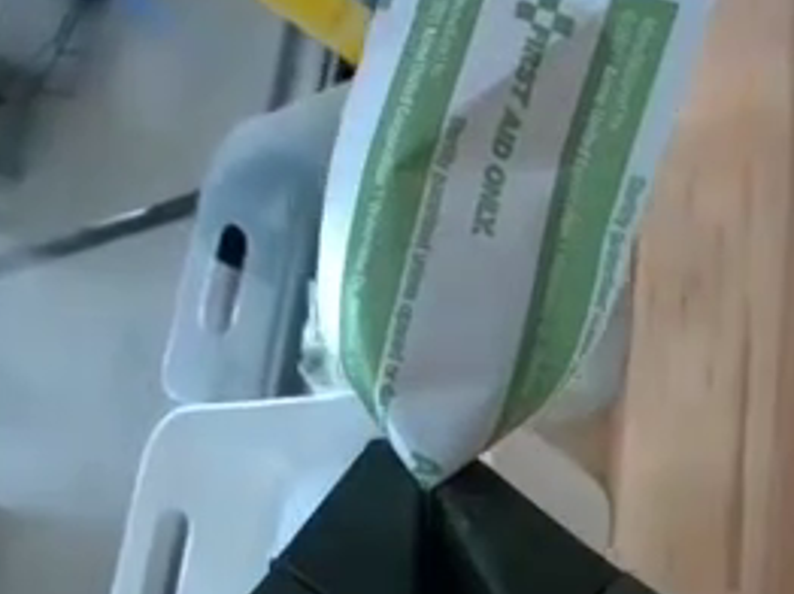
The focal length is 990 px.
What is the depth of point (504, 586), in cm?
7.4
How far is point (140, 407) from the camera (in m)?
2.293
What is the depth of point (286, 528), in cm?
46.4
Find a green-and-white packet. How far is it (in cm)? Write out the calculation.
Pixel: (531, 46)
Endpoints: (334, 161), (629, 254)
Size in pixels = √((629 − 334)² + (254 − 161)²) = 309 px
Physical size ≈ 3.1 cm
Distance = focal length × physical size ÷ size in pixels = 990 × 3.1 ÷ 309 = 9.9 cm
